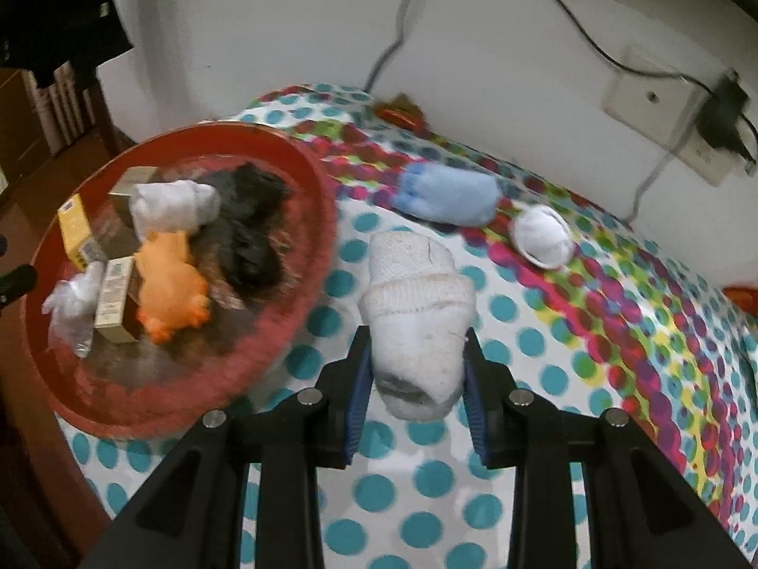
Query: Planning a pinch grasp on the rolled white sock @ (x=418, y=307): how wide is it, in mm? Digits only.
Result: 36
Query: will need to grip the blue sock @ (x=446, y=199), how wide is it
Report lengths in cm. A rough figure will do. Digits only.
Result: 5
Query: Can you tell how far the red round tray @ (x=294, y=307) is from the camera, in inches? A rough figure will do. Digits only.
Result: 7
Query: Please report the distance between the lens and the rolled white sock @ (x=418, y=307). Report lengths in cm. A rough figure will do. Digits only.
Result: 11
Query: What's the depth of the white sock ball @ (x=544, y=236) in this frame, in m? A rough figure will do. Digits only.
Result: 0.25
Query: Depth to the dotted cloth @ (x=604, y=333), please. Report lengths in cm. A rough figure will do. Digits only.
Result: 24
